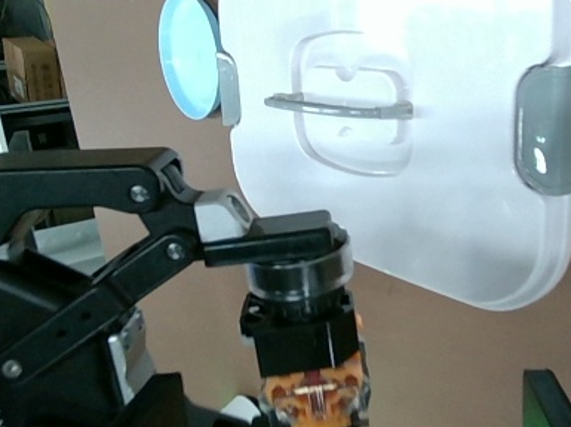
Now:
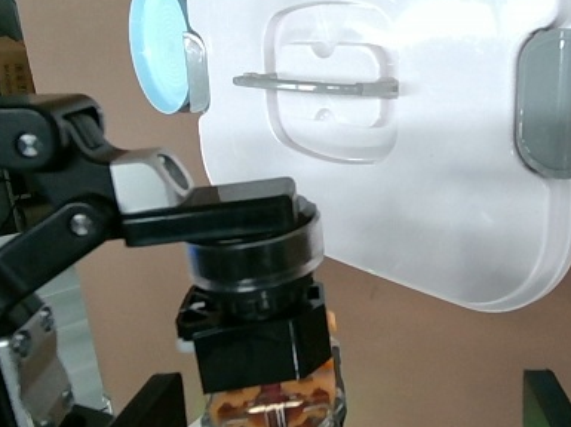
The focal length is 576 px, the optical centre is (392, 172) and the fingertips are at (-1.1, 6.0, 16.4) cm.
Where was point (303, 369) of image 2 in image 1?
[337, 359]
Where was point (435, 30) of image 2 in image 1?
[445, 62]
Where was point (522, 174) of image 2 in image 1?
[522, 190]
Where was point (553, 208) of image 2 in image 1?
[549, 220]
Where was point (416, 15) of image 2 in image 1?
[428, 48]
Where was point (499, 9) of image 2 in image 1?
[500, 47]
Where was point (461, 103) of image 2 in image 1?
[469, 126]
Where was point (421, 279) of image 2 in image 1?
[434, 280]
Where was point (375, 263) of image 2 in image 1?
[392, 265]
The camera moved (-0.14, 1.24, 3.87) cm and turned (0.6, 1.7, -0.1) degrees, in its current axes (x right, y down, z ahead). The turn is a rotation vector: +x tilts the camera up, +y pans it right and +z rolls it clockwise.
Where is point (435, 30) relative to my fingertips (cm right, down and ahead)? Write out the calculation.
Same point in image 1: (445, 62)
Lens distortion: small
With the camera's turn undone = (445, 62) rotated by (-0.6, -1.7, 0.1) degrees = (428, 69)
Shift in y = 69 - 30 = 39 px
Pixels from centre = 69 - 172 = -103 px
Depth = (focal length * move down - pixels from centre * move ahead) / shift = (576 * 1.24 - (-103) * 3.87) / 39 = (714.24 - (-398.61)) / 39 = 1112.85 / 39 = 28.5 cm
Right of the camera = (x - centre x) * depth / focal length = (435 - 392) * 28.5 / 576 = 2.1 cm
Down from the camera = (y - centre y) * depth / focal length = (30 - 172) * 28.5 / 576 = -7.0 cm
From the fingertips = (right, down, depth) - fingertips = (2.1, -7.0, 28.5) - (-1.1, 6.0, 16.4) = (3.2, -13.0, 12.1) cm
Would the fingertips close on that exact spot? no
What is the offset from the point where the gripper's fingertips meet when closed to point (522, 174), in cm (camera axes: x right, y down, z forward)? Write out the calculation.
Same point in image 1: (522, 190)
Lens distortion: small
With the camera's turn undone = (522, 190) rotated by (-0.6, -1.7, 0.1) degrees = (504, 196)
Shift in y = 196 - 174 = 22 px
Pixels from centre = 196 - 172 = 24 px
Depth = (focal length * move down - pixels from centre * move ahead) / shift = (576 * 1.24 - 24 * 3.87) / 22 = (714.24 - 92.88) / 22 = 621.36 / 22 = 28.2 cm
Right of the camera = (x - centre x) * depth / focal length = (522 - 392) * 28.2 / 576 = 6.4 cm
Down from the camera = (y - centre y) * depth / focal length = (174 - 172) * 28.2 / 576 = 0.1 cm
From the fingertips = (right, down, depth) - fingertips = (6.4, 0.1, 28.2) - (-1.1, 6.0, 16.4) = (7.5, -5.9, 11.8) cm
Would the fingertips close on that exact spot? no
